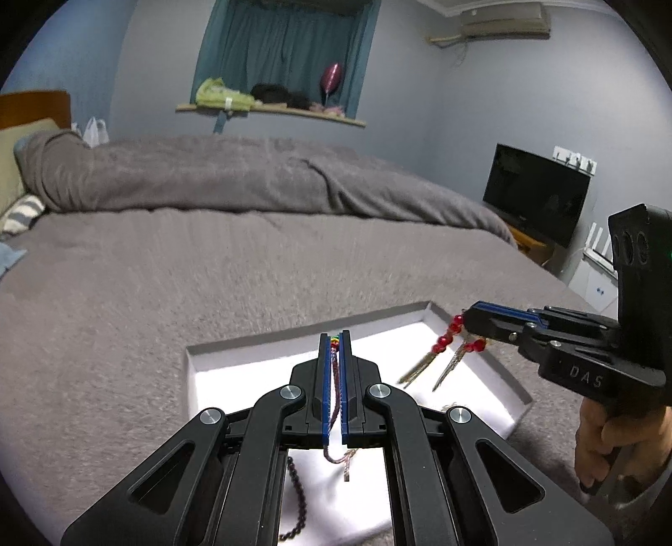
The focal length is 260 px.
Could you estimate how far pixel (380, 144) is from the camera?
~2203 mm

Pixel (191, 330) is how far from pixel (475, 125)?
~2369 mm

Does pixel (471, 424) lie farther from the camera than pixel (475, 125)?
no

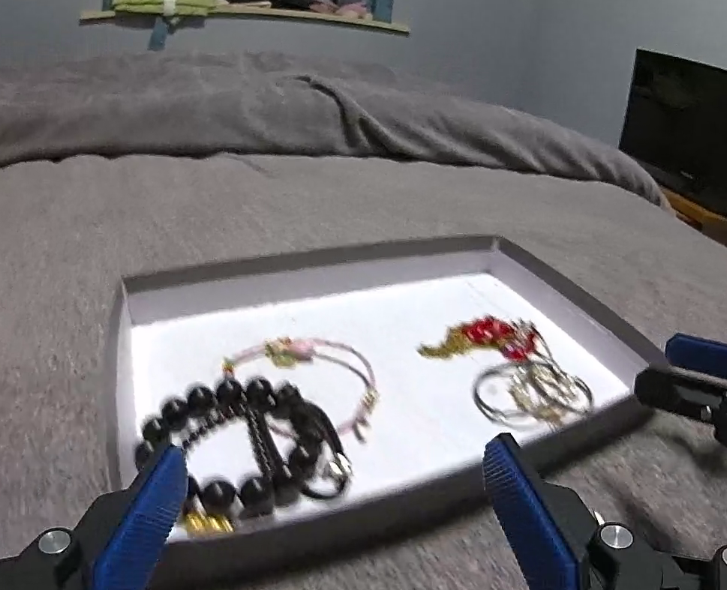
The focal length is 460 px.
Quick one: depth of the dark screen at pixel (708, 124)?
~1169 mm

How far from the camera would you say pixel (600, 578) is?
~64 mm

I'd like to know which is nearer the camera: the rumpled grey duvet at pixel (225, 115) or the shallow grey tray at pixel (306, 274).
the shallow grey tray

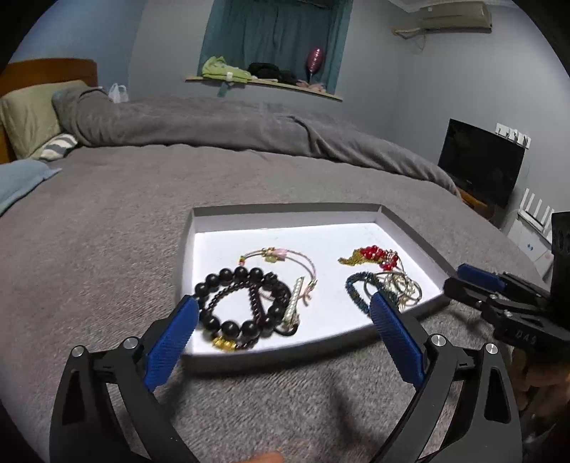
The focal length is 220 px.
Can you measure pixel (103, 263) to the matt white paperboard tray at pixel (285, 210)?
~241 mm

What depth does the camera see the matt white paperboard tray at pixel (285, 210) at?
~293 mm

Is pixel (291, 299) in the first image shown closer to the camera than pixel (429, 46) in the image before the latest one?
yes

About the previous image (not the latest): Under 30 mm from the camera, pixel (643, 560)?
no

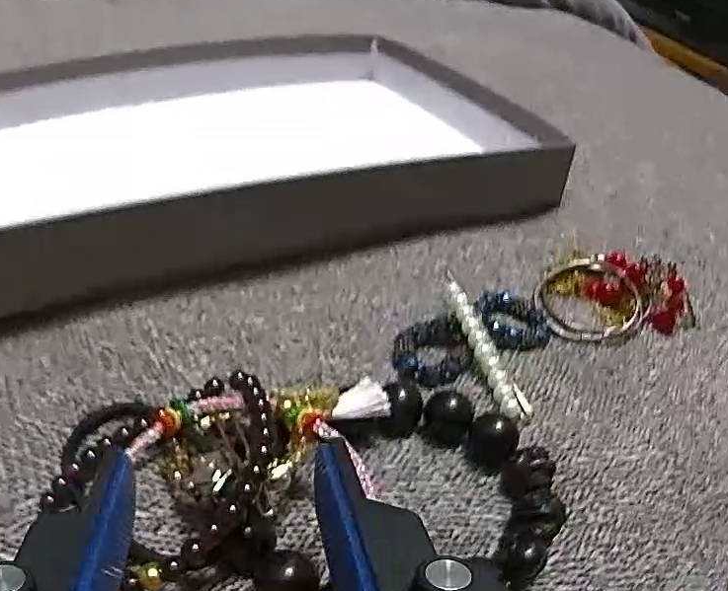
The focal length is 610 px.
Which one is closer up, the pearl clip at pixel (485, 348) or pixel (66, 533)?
pixel (66, 533)

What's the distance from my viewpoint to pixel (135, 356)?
~177 mm

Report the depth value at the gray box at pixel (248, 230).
~213 mm

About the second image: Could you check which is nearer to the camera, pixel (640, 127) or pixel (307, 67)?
pixel (307, 67)

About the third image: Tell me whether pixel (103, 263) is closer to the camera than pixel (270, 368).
no

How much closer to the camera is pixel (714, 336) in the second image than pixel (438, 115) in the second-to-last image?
1145 mm

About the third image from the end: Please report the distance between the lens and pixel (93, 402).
~205 mm

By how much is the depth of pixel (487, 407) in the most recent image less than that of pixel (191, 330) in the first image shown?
72 mm

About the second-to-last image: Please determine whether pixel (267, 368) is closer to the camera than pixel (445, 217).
yes

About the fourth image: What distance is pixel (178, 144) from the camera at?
~306 mm

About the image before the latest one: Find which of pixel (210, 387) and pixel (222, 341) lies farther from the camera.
pixel (222, 341)

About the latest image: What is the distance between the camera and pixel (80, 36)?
~468 mm

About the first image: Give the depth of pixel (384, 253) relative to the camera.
~513 mm

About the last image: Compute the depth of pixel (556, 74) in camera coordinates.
~561 mm

